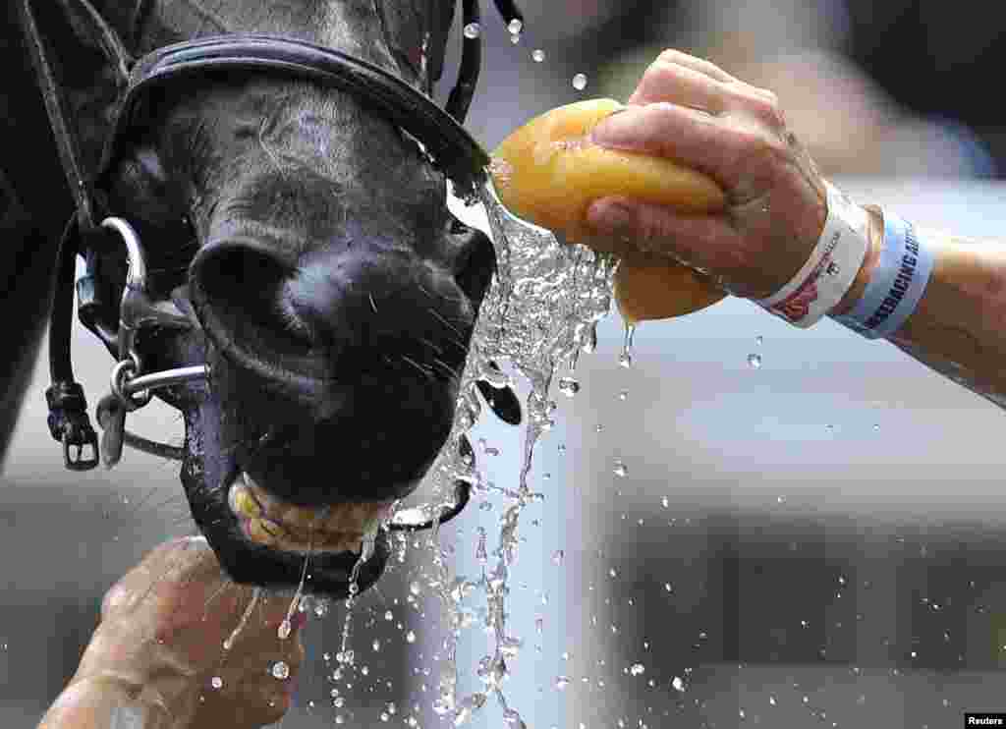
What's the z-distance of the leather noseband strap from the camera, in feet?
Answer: 4.5 feet
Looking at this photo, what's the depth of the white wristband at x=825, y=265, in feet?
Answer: 4.9 feet
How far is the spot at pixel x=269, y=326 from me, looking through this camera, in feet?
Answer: 4.2 feet
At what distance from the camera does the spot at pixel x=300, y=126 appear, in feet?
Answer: 4.4 feet
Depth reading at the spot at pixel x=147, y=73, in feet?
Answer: 4.6 feet
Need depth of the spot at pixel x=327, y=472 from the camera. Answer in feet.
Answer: 4.3 feet
